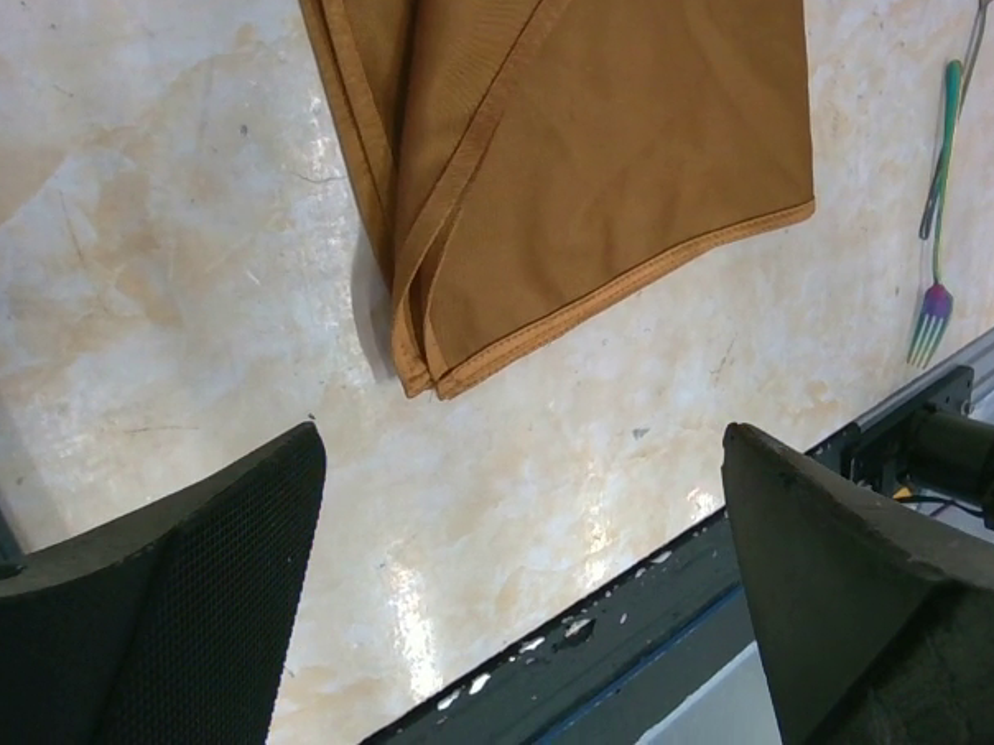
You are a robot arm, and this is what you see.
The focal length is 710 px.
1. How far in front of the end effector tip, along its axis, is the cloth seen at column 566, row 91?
6.8 in
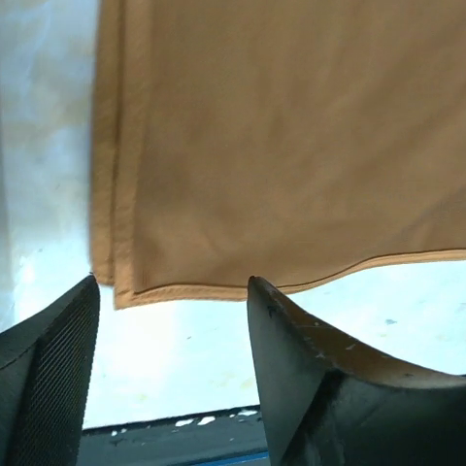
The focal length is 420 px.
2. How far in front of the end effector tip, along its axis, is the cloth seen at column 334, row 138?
2.4 in
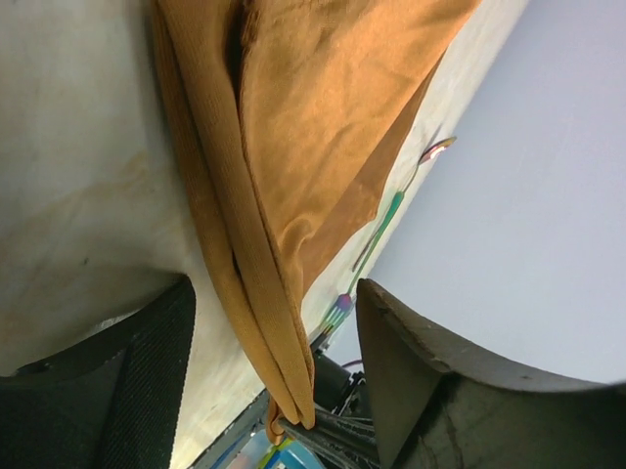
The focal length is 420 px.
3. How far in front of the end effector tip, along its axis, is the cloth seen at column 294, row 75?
1.4 in
